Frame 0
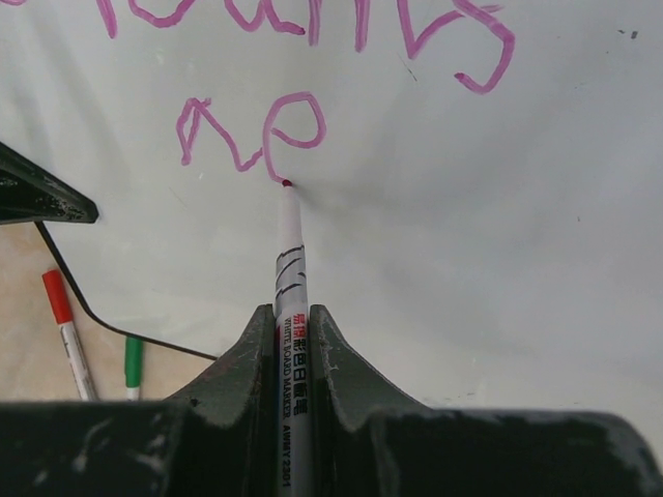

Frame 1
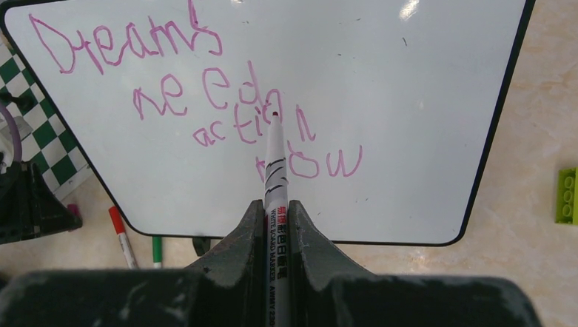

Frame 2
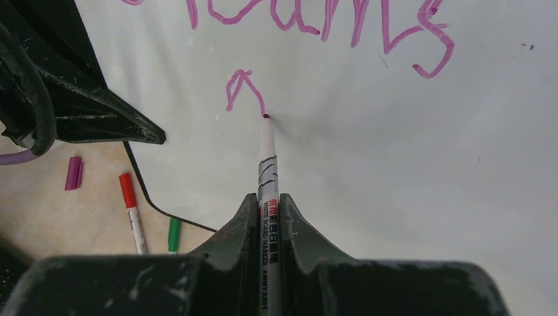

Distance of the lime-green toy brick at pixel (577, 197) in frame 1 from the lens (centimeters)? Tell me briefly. The camera is 34.1 centimeters from the lime-green toy brick at pixel (577, 197) in frame 1.
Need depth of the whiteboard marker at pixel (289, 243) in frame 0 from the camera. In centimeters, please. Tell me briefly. Estimated at 14.9 centimeters.
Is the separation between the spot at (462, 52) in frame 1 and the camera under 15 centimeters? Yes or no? No
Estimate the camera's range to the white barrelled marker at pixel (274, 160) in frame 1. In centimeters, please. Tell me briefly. 14.7 centimeters, roughly.
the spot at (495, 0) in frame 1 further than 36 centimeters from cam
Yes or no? No
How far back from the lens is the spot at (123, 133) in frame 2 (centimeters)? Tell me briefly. Estimated at 21.6 centimeters.
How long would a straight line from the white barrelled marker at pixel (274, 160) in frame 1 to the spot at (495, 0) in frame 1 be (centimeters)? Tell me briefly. Looks like 18.5 centimeters.
